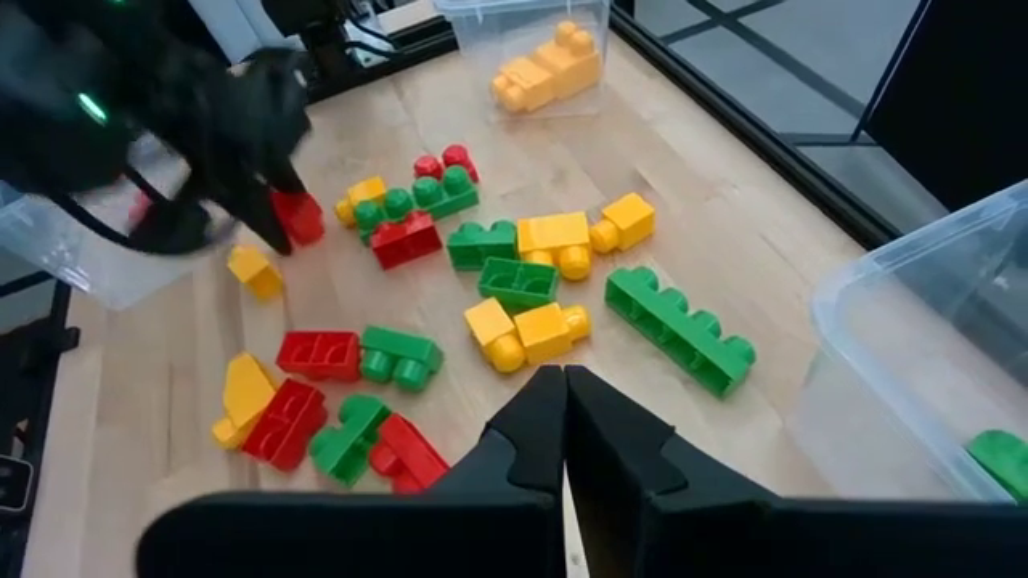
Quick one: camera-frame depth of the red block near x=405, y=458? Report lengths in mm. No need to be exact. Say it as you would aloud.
three hundred sixty-six millimetres
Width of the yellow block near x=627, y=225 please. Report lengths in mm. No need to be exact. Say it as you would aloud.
forty-one millimetres
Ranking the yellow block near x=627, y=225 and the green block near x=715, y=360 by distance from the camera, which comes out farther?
the yellow block
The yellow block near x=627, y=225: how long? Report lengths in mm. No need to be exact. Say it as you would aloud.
sixty-three millimetres
